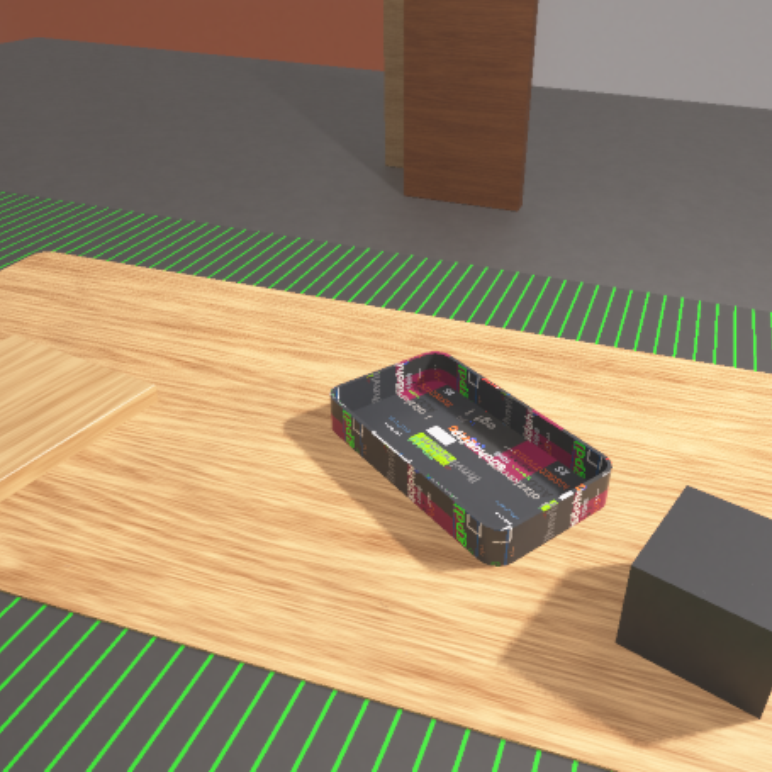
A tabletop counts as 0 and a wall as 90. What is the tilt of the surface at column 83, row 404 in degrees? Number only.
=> 0
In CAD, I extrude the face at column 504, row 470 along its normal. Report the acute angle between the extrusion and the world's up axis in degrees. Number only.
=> 0
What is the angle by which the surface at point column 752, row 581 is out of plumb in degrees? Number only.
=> 90
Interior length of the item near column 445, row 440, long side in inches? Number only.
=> 5
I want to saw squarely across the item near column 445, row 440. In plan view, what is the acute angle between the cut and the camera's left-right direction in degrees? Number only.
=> 34
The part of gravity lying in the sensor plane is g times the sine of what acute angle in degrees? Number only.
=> 58
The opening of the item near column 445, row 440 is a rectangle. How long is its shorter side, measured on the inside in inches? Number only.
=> 3
